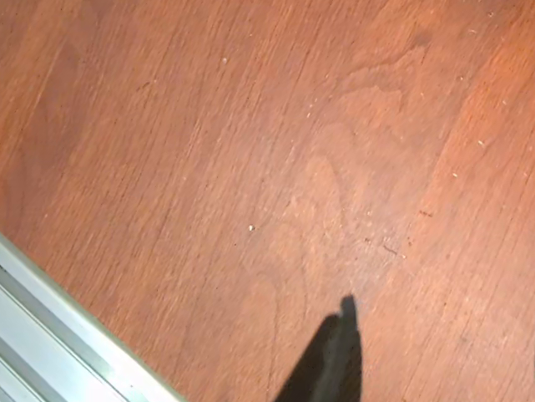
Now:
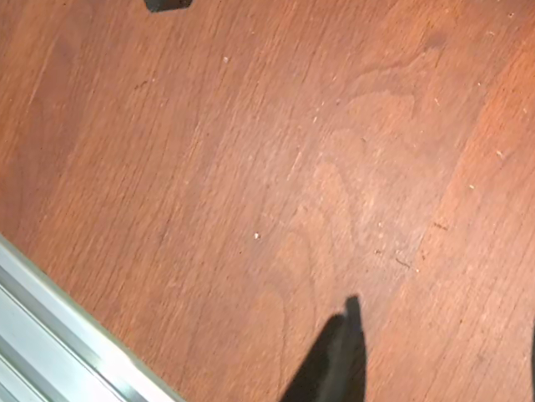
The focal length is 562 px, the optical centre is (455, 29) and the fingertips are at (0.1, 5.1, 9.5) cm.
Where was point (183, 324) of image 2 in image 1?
[177, 317]
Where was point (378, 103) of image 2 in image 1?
[368, 98]
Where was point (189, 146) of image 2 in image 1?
[187, 144]
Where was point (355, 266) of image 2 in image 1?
[344, 254]
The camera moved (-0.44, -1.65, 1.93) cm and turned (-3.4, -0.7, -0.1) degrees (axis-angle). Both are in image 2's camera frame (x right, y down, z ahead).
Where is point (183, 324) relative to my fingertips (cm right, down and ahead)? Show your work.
Same point in image 1: (177, 317)
Lens distortion: small
With the camera's turn undone = (177, 317) rotated by (3.4, 0.7, 0.1) degrees = (193, 274)
Disparity in y = 274 - 324 = -50 px
Pixels from centre = 274 - 29 = 245 px
Depth = (focal length × move down - pixels from centre × move ahead) / disparity = (562 × (-1.65) - 245 × 1.93) / (-50) = (-927.3 - 472.85) / (-50) = -1400.15 / (-50) = 28.0 cm
Right of the camera ≈ -13.5 cm
Down from the camera ≈ 13.7 cm
Offset = (right, down, depth) - fingertips = (-13.5, 13.7, 28.0) - (0.1, 5.1, 9.5) = (-13.6, 8.6, 18.5) cm
Between the fingers? no
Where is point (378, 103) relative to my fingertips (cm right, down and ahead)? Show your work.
Same point in image 1: (368, 98)
Lens distortion: small
With the camera's turn undone = (368, 98) rotated by (3.4, 0.7, 0.1) degrees = (375, 64)
Disparity in y = 64 - 103 = -39 px
Pixels from centre = 64 - 29 = 35 px
Depth = (focal length × move down - pixels from centre × move ahead) / disparity = (562 × (-1.65) - 35 × 1.93) / (-39) = (-927.3 - 67.55) / (-39) = -994.85 / (-39) = 25.5 cm
Right of the camera ≈ -3.5 cm
Down from the camera ≈ 3.1 cm
Offset = (right, down, depth) - fingertips = (-3.5, 3.1, 25.5) - (0.1, 5.1, 9.5) = (-3.6, -2.0, 16.0) cm
Between the fingers? no
